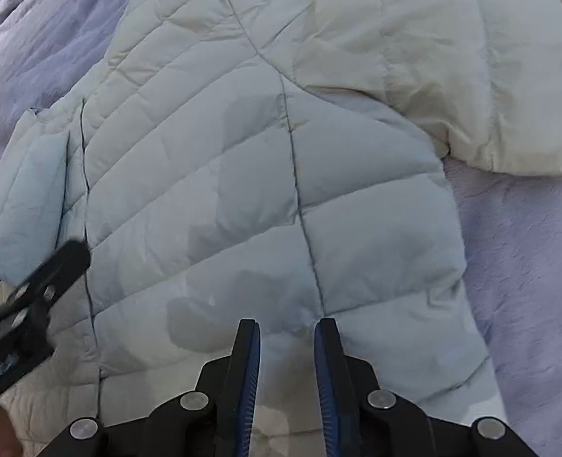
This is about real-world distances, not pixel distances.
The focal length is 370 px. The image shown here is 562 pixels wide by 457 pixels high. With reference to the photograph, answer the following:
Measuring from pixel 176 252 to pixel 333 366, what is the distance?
0.104 metres

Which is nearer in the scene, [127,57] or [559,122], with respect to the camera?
[559,122]

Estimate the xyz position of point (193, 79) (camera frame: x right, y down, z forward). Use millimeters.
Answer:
(-49, -83, 188)

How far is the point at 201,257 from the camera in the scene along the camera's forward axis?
0.527 ft

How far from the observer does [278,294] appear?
143 millimetres

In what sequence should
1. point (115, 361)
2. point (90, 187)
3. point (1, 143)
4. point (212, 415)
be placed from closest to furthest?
1. point (212, 415)
2. point (115, 361)
3. point (90, 187)
4. point (1, 143)

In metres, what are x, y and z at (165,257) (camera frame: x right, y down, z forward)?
(-0.056, 0.014, 0.171)

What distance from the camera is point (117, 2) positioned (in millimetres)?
334

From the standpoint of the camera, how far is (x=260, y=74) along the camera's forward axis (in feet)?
0.542

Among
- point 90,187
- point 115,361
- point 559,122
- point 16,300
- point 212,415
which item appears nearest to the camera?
point 212,415

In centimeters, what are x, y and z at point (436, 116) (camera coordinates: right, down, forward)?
(6.0, -4.4, 12.9)

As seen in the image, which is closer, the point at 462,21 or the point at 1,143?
the point at 462,21

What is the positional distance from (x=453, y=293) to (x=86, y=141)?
0.836ft

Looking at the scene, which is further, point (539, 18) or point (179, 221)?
point (179, 221)

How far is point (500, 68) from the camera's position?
0.108 meters

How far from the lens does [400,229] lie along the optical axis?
0.423 feet

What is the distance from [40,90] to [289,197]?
1.312 ft

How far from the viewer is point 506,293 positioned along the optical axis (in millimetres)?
117

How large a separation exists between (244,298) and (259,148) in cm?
6.4

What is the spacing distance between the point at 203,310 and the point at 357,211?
78mm

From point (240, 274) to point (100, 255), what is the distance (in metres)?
0.104

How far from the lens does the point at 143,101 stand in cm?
20.7

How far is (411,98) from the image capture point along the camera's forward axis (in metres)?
0.131
